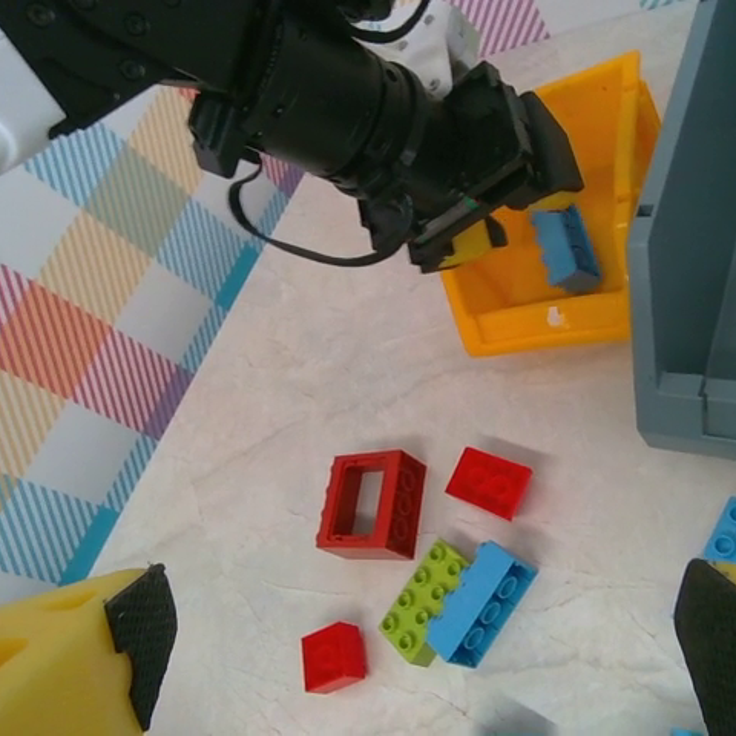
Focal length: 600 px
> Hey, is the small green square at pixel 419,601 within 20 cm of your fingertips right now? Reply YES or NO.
NO
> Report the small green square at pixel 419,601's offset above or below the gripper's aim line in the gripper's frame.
down by 19.9 cm
